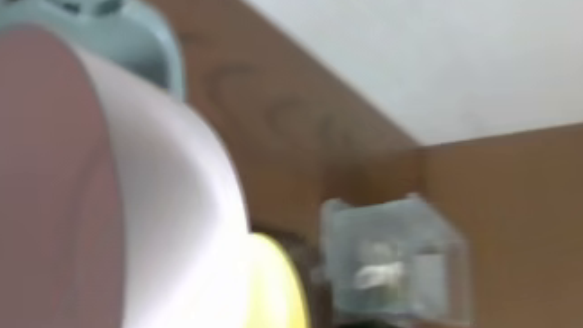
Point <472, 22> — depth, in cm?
65.6 cm.
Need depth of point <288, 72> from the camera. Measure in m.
0.641 m.
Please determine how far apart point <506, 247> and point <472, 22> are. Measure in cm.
58.1 cm.
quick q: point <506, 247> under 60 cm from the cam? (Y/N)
N.
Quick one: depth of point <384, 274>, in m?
0.688 m.
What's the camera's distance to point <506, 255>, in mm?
1096 mm.
